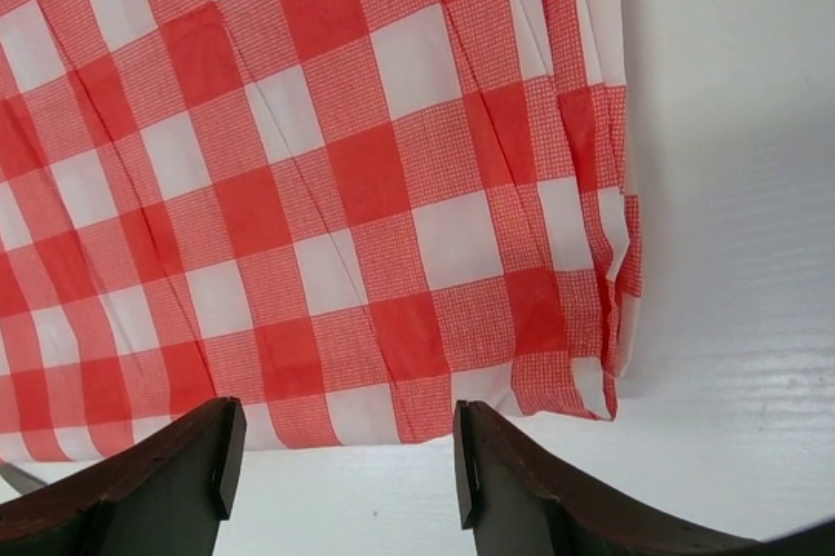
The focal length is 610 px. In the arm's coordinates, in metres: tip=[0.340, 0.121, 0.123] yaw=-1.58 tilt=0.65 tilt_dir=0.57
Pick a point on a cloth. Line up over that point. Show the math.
Cloth: at (327, 197)
Going straight down, the gripper lands at: (449, 312)
Error right in the picture ≈ -0.054 m
Error up in the picture ≈ 0.040 m
Picture right, in the arm's axes = (cos(yaw), sin(yaw)) = (cos(-1.58), sin(-1.58)) = (-0.009, -1.000)
Picture up, in the arm's axes = (-sin(yaw), cos(yaw)) = (1.000, -0.009)
Move = error right × picture right + error up × picture up = -0.054 × (-0.009, -1.000) + 0.040 × (1.000, -0.009) = (0.040, 0.054) m
Target = tip + move = (0.340, 0.121) + (0.040, 0.054) = (0.380, 0.175) m
Distance to move = √(0.040² + 0.054²) = 0.067 m
Already lined up (within 0.02 m)? 0.067 ≥ 0.02, so no
